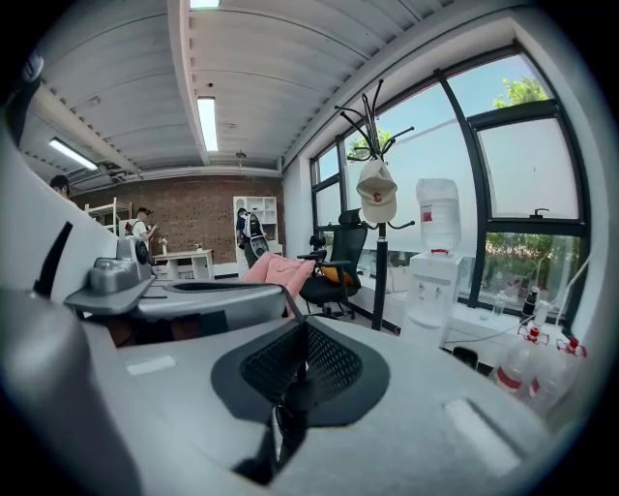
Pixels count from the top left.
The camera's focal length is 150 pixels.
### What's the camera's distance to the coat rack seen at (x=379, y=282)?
Depth: 60.8 cm.

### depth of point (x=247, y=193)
It's roughly 326.4 cm from the lens.

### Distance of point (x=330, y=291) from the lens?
120.6 cm.

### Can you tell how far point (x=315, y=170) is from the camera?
The camera is 280.8 cm from point (x=315, y=170).

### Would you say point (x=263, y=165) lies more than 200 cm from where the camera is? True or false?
true

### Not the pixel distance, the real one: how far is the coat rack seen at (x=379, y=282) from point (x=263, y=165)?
Roughly 369.1 cm in a straight line.

